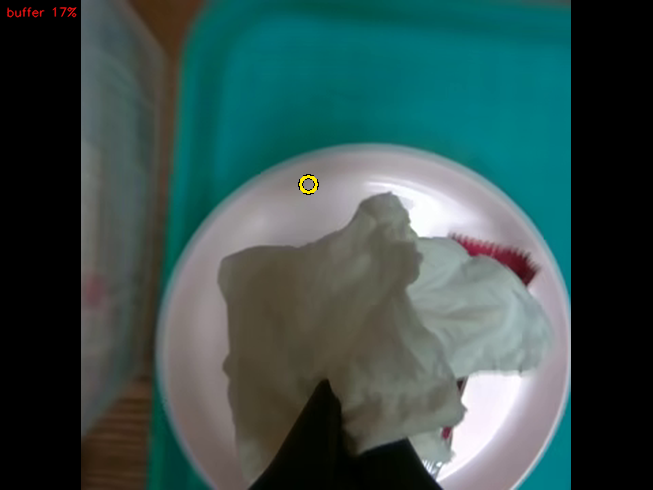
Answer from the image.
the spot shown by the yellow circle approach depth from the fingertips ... 4.4in
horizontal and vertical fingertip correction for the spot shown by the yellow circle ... 0.6in left / 0.5in up
